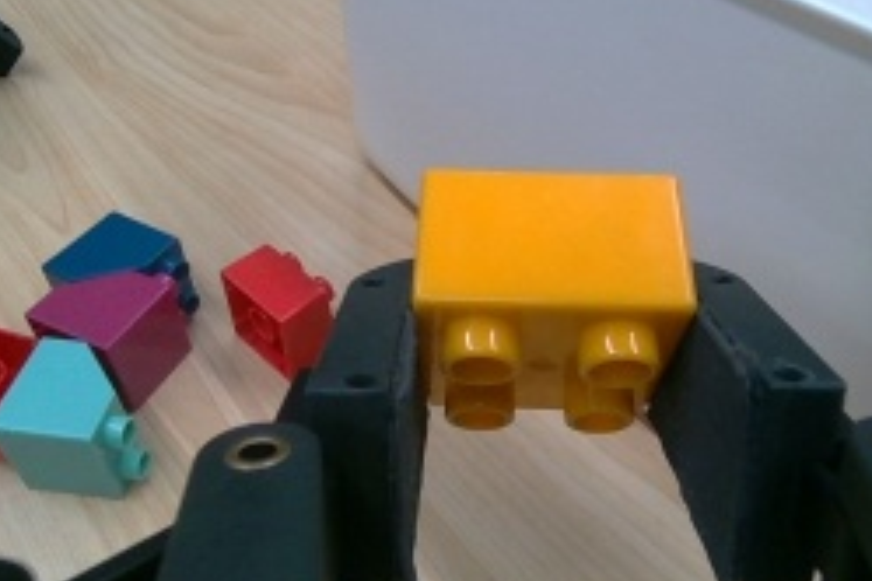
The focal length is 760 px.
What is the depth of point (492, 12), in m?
0.20
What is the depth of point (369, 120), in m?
0.30
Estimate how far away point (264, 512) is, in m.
0.06
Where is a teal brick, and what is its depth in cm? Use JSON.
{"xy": [61, 425], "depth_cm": 19.8}
